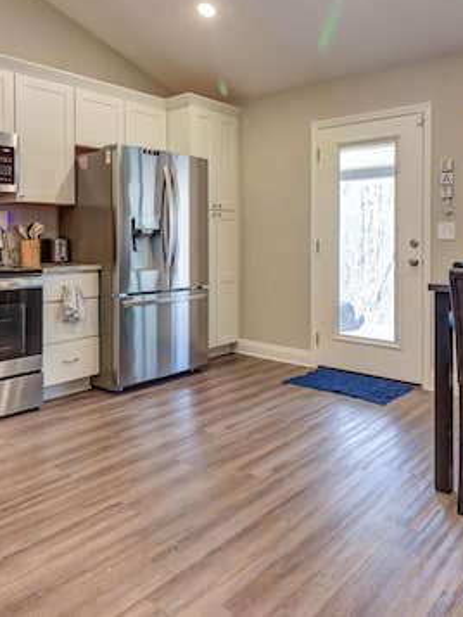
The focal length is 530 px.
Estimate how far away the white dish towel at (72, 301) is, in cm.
357.5
